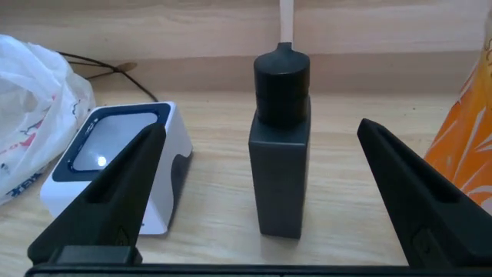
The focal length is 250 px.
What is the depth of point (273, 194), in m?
0.17
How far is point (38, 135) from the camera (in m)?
0.29
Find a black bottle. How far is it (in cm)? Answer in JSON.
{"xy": [280, 126], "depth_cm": 14.9}
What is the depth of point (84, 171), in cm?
20.7
